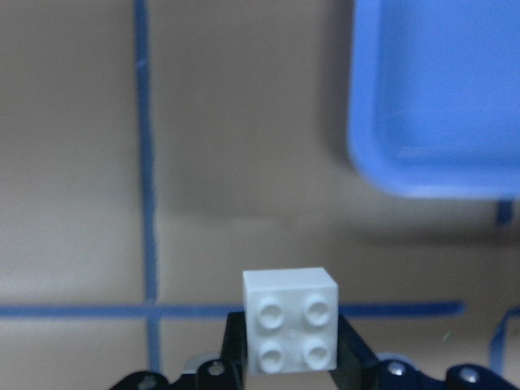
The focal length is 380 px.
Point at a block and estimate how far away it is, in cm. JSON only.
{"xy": [289, 304], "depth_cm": 13.9}
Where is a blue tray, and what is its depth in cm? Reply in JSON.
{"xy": [434, 122], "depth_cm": 24.4}
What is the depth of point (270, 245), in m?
0.263
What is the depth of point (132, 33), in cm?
25.4
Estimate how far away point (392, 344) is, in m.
0.264
